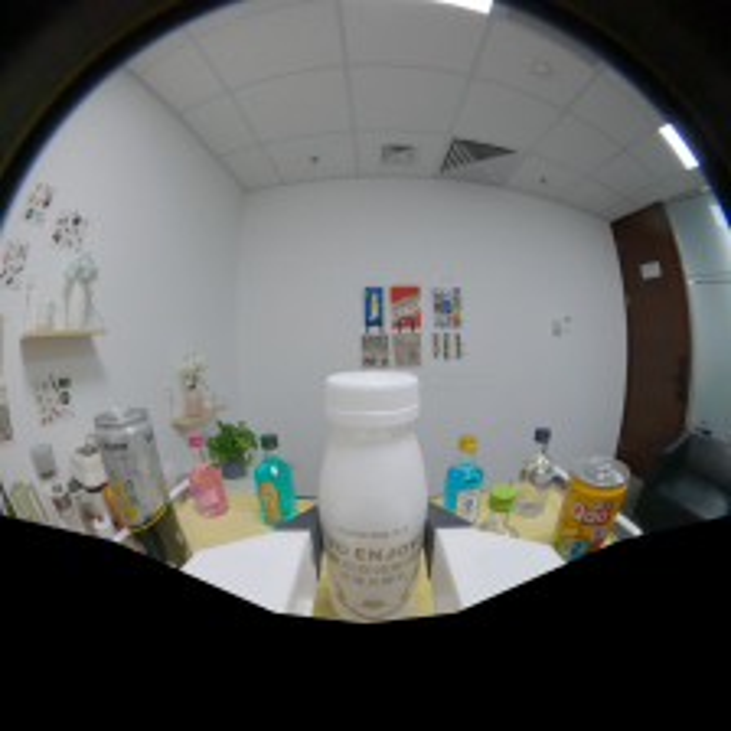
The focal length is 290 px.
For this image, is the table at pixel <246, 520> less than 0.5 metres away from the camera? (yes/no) Yes
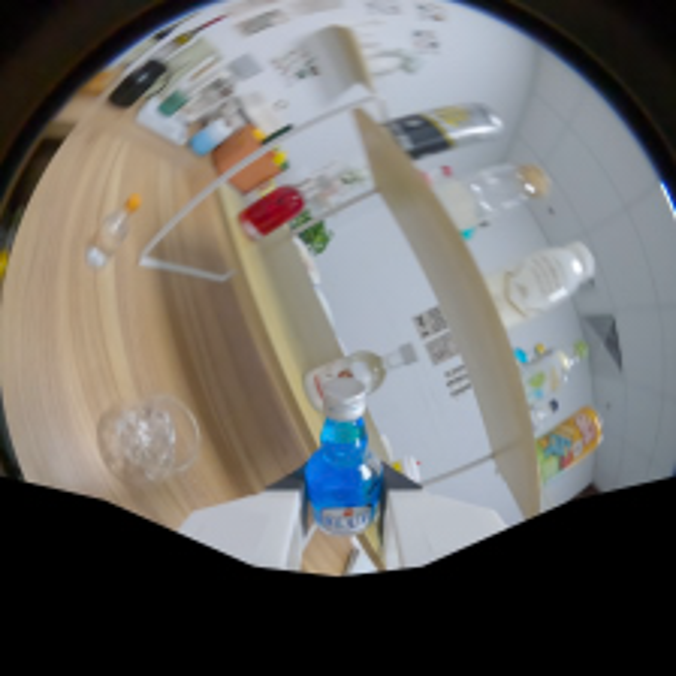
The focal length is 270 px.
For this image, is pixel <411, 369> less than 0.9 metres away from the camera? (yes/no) No
